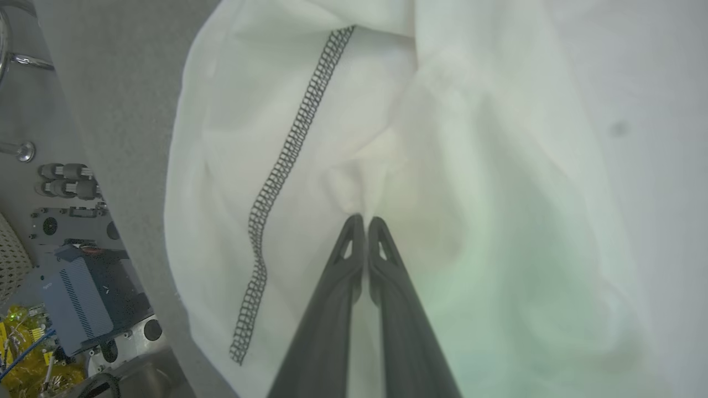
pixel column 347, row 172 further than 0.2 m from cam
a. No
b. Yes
a.
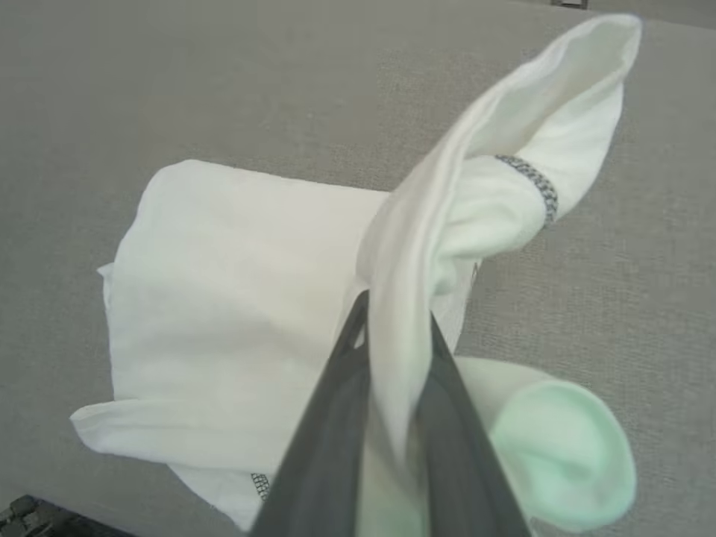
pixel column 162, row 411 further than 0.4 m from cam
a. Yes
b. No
b.
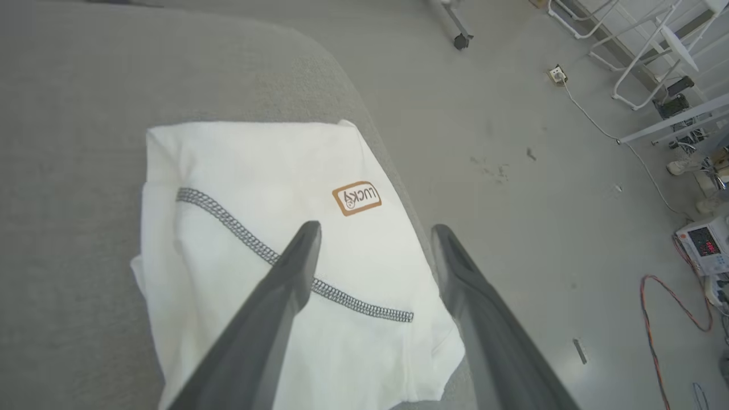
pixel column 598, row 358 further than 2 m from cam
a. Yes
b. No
b.
